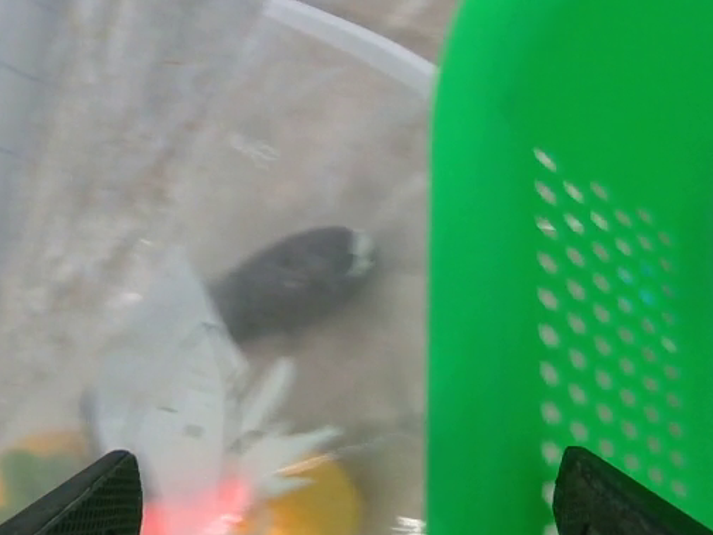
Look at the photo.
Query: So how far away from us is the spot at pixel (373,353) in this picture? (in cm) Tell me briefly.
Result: Its depth is about 23.0 cm.
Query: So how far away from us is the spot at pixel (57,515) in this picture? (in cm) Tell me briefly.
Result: Its depth is about 6.7 cm.
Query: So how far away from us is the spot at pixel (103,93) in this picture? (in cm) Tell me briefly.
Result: Its depth is about 43.8 cm.
